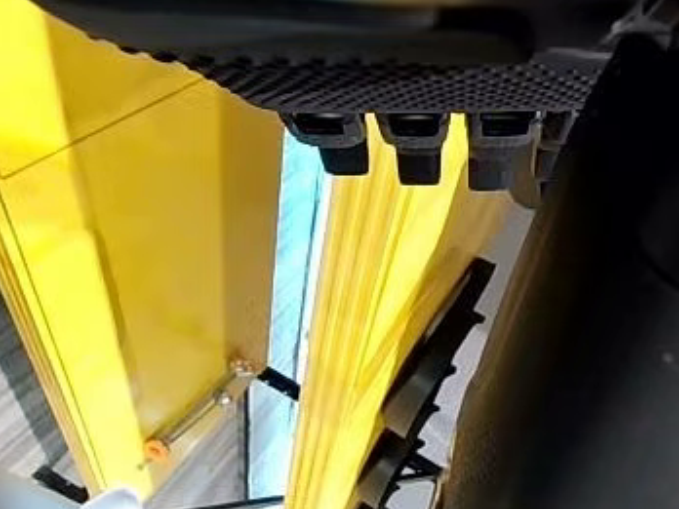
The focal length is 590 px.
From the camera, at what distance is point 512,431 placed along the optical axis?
0.234ft

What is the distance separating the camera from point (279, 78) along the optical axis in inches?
3.26

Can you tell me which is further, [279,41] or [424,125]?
[424,125]

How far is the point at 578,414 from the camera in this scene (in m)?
0.06

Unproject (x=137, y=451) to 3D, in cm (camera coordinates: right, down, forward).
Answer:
(-36.0, 36.2, 121.2)

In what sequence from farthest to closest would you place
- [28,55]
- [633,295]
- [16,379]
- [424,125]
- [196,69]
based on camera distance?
1. [16,379]
2. [28,55]
3. [424,125]
4. [196,69]
5. [633,295]

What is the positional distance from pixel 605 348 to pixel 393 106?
50mm

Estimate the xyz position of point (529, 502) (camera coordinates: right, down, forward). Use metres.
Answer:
(0.023, 0.031, 0.071)

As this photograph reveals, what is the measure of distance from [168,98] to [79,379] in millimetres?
438

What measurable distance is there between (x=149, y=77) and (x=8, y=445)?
0.86 meters

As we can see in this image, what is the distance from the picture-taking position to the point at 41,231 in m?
0.76

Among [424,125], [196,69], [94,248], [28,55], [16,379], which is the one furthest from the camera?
[16,379]

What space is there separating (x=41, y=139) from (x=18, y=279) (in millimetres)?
187

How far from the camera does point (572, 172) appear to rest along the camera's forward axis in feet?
0.19

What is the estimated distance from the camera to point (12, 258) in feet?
2.47

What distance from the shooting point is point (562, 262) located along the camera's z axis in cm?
6.1

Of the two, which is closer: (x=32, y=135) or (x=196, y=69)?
(x=196, y=69)

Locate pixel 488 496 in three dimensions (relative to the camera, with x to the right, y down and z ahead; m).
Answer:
(0.020, 0.032, 0.077)

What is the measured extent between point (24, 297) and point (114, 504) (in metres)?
0.40

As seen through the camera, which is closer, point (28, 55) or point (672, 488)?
point (672, 488)

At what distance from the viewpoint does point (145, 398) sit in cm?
113.8

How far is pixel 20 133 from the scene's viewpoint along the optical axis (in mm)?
658
